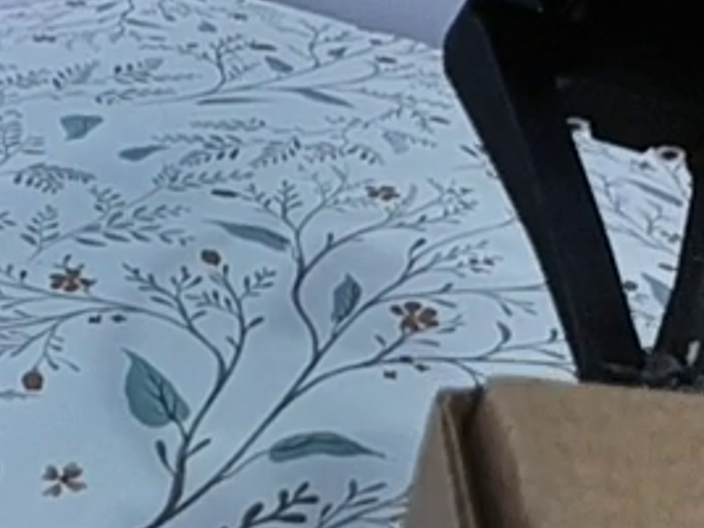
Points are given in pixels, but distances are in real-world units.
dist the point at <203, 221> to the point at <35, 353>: 10 centimeters
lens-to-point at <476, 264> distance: 31 centimeters
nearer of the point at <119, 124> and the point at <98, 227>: the point at <98, 227>
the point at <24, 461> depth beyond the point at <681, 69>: 4 centimeters
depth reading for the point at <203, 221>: 31 centimeters
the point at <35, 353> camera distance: 23 centimeters
